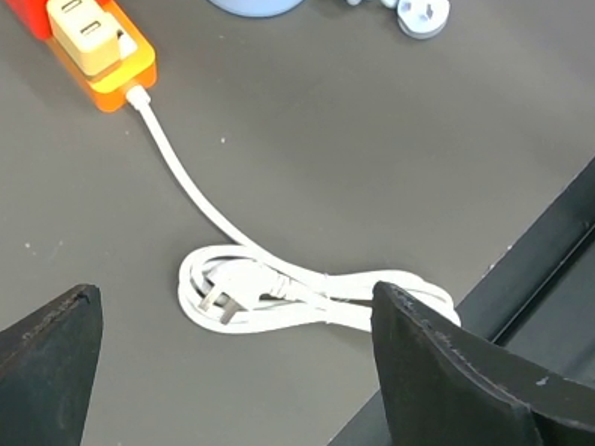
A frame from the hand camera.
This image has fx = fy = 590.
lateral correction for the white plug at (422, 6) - right: 13.5 centimeters
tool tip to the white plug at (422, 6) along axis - 31.3 centimeters
